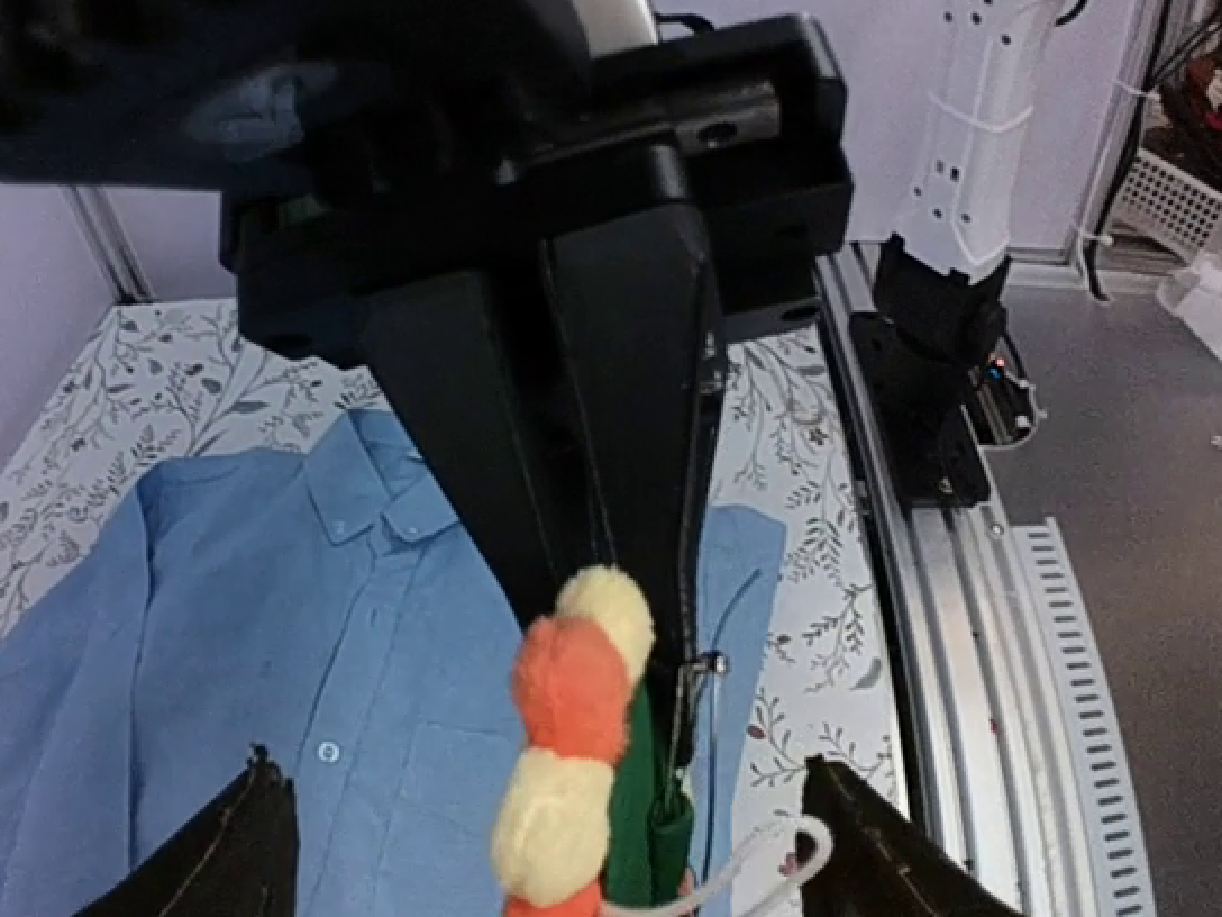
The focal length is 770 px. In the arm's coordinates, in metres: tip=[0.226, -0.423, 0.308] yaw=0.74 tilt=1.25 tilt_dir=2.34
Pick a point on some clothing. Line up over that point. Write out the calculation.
Clothing: pixel (306, 607)
Spot straight below the gripper: (547, 804)
Gap right in the picture: about -0.173 m
Gap up in the picture: about 0.208 m
Picture right, in the arm's axes = (cos(yaw), sin(yaw)) = (cos(0.74), sin(0.74)) = (0.738, 0.674)
Picture up, in the arm's axes = (-sin(yaw), cos(yaw)) = (-0.674, 0.738)
Move = gap right * picture right + gap up * picture up = -0.173 * (0.738, 0.674) + 0.208 * (-0.674, 0.738) = (-0.268, 0.037) m
Target = tip + move = (0.226, -0.423) + (-0.268, 0.037) = (-0.042, -0.386) m
Length of the move = sqrt((-0.268)^2 + 0.037^2) = 0.271 m
Lined up already (within 0.02 m)? 0.271 >= 0.02, so no
